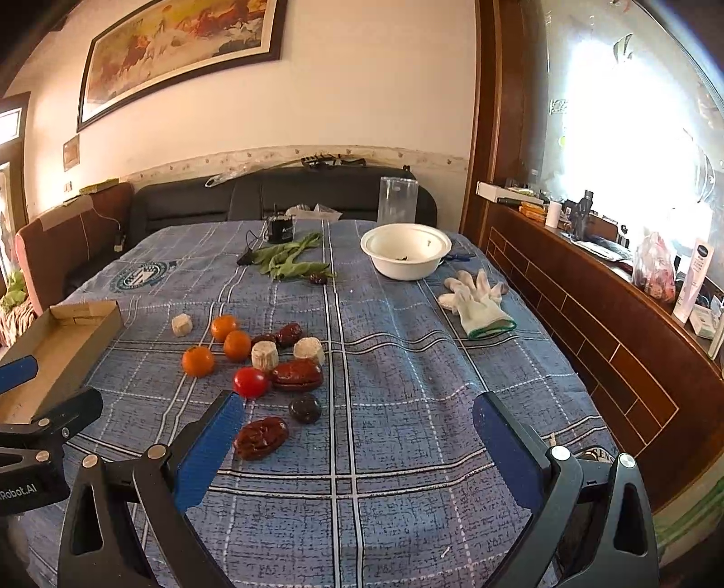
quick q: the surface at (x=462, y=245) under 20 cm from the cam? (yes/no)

no

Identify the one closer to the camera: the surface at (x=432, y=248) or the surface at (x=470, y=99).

the surface at (x=432, y=248)

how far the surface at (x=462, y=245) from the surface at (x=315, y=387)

about 48.9 cm

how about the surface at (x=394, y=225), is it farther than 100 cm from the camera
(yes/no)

no

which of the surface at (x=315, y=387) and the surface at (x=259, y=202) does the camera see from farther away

the surface at (x=259, y=202)

